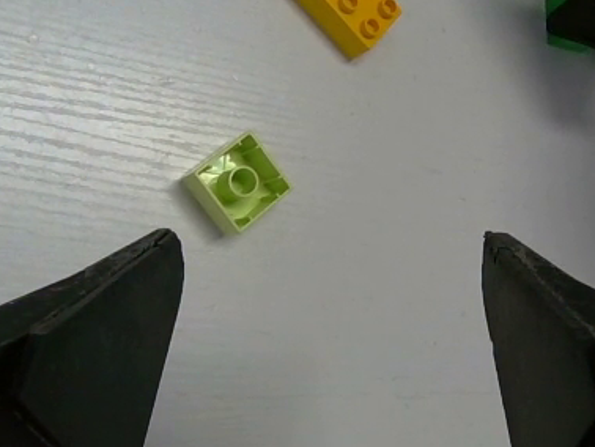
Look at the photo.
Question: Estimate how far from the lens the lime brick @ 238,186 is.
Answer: 0.268 metres.

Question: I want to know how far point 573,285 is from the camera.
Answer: 0.103 metres.

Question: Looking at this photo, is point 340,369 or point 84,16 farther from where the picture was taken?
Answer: Point 340,369.

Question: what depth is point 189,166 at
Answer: 0.273 metres.

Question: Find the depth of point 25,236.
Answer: 0.245 metres.

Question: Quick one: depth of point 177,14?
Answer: 0.275 metres.

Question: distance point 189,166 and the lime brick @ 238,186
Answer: 0.024 metres.

